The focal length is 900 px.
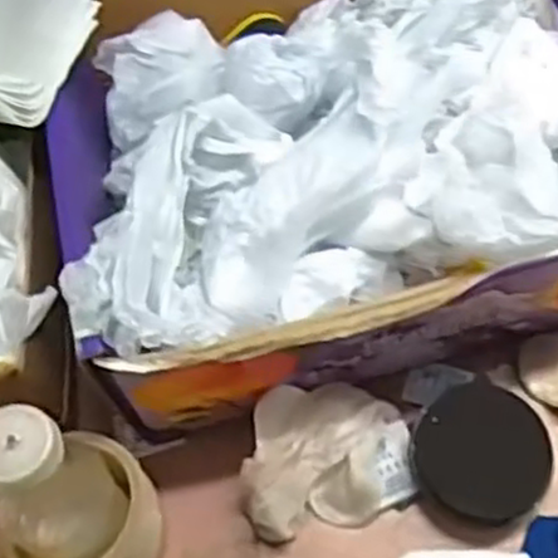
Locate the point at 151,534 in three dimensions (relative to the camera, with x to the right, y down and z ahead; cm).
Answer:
(-7.7, 15.5, 57.1)

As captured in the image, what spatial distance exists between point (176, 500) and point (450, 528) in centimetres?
18.3

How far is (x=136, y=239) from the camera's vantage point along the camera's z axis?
0.520 m

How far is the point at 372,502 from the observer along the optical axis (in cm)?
59.1

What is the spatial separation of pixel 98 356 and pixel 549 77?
34.8 cm

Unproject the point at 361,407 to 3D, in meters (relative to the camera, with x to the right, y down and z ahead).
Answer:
(0.055, 0.085, 0.600)

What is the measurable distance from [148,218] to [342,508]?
8.98 inches

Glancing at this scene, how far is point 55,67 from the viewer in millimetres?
583

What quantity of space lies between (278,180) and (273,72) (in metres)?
0.078

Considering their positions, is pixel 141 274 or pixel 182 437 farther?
pixel 182 437

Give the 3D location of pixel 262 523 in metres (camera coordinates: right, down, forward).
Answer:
(-0.010, 0.152, 0.578)

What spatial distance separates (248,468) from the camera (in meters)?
0.581

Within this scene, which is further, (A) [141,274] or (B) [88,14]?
(B) [88,14]

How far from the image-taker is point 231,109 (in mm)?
606

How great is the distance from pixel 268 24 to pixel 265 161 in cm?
18.2

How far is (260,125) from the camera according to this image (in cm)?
61.1

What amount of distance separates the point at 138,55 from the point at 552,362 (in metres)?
0.365

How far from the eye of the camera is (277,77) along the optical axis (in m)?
0.602

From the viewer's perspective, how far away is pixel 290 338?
1.668 feet

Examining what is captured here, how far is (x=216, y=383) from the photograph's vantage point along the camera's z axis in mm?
591

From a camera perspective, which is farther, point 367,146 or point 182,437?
point 182,437
